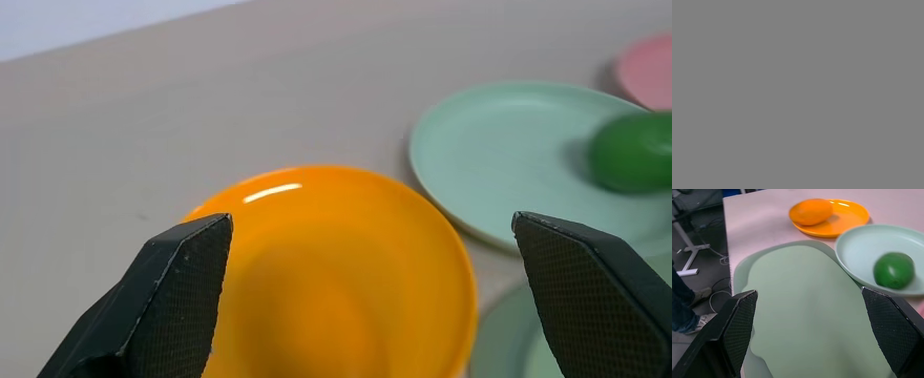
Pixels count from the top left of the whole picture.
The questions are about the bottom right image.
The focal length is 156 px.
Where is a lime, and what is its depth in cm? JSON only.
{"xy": [893, 270], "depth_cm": 20.6}
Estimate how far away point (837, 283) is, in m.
0.255
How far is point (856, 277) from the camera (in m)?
0.236
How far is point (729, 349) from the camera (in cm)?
6.2
